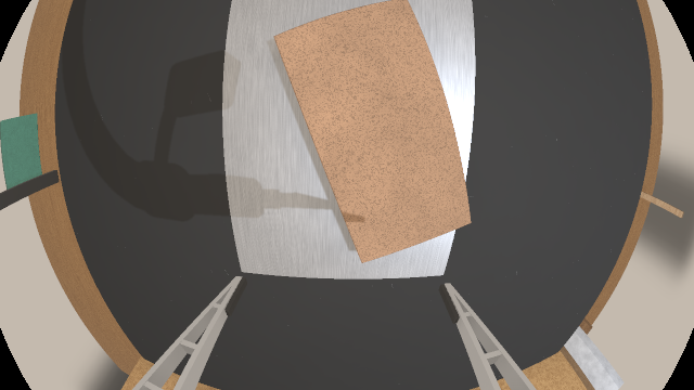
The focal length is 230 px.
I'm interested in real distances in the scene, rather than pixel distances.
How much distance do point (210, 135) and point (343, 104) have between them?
118mm

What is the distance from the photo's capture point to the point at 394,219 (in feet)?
0.59

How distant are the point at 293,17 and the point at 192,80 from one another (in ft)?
0.34

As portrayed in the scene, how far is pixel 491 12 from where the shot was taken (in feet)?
0.46

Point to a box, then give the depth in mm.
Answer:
(378, 125), 156 mm

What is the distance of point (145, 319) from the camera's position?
25.6cm

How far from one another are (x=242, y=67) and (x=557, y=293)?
0.55 m

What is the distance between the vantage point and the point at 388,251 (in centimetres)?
18.9

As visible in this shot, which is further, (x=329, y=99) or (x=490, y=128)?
(x=490, y=128)

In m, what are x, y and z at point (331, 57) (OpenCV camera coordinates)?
(-0.011, -0.094, 0.140)

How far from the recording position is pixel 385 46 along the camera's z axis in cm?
13.8

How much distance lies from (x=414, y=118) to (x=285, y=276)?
189mm

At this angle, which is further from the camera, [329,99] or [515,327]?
[515,327]

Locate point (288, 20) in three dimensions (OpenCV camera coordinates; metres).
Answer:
(-0.047, -0.141, 0.145)

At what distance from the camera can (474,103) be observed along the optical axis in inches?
6.70

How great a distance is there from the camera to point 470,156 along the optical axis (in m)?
0.18

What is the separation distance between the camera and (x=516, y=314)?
26.6 cm
